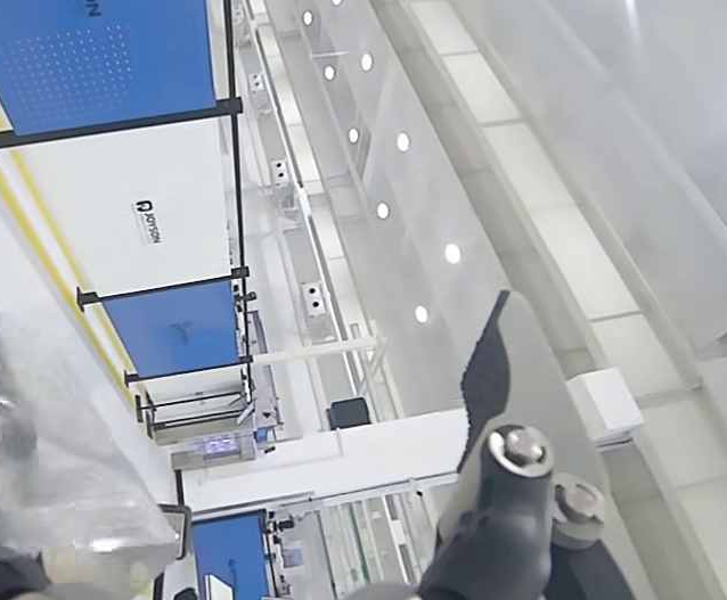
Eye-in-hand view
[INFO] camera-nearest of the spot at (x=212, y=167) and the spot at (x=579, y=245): the spot at (x=212, y=167)
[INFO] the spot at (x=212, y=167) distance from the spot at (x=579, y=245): 3.87 m
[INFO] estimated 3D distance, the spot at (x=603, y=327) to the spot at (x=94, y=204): 4.28 m
